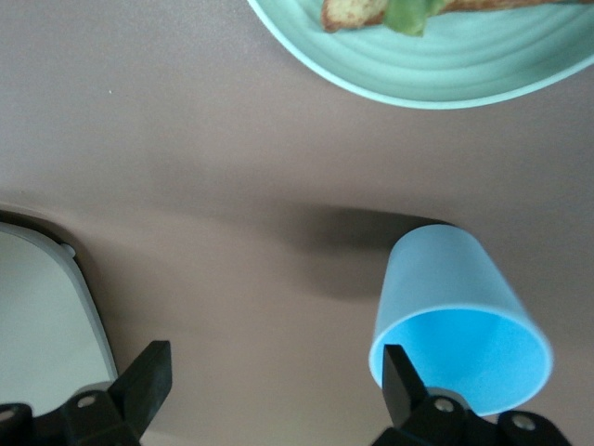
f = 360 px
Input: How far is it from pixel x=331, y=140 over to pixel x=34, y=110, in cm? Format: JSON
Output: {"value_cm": 19}
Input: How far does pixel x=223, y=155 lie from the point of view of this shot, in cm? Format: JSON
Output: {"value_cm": 22}
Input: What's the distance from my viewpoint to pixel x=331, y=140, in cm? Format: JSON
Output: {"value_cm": 21}
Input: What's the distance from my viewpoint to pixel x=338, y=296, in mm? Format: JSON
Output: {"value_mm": 264}
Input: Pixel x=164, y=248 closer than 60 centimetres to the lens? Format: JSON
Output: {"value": true}
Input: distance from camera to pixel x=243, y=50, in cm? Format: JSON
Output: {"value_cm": 19}
